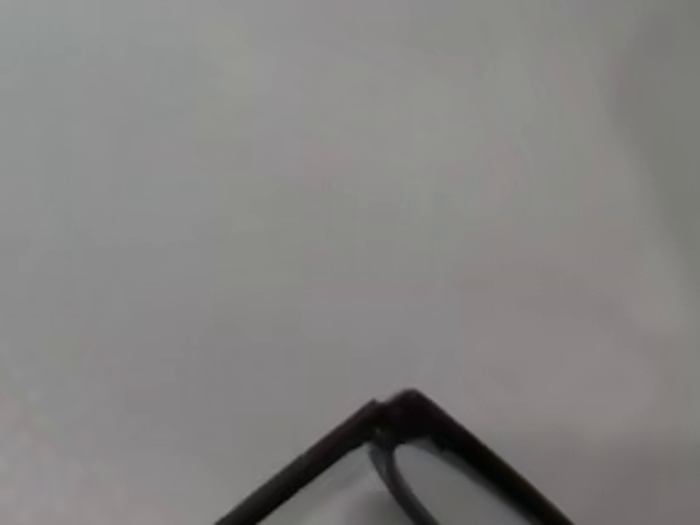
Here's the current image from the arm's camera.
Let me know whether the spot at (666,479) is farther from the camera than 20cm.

Yes.

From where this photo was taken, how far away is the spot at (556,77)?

24.7cm.

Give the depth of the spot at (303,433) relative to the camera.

22.6cm.

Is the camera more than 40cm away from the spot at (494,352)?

No.

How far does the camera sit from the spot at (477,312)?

23.7cm.

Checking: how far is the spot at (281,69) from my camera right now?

23.3cm.

